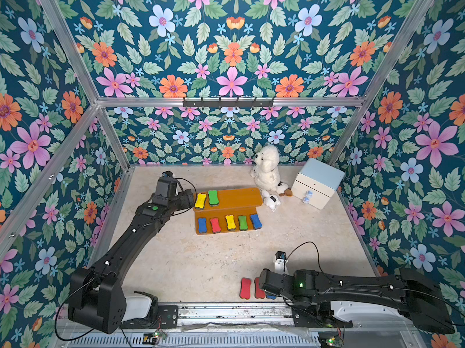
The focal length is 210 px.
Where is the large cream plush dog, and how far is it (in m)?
(266, 170), 0.990 m
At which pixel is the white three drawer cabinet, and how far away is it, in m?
(323, 180), 0.967 m
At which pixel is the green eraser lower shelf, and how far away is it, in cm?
(243, 226), 94.7 cm
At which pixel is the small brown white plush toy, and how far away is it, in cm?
(282, 189), 109.1 cm
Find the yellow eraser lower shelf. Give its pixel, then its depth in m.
(231, 224), 0.958 m
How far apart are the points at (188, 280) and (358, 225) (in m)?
0.840
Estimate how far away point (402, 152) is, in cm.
78.7
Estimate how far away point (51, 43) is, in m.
0.725
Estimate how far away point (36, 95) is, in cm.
66.9
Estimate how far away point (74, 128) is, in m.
0.824
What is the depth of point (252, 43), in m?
0.787
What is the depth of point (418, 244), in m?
0.733
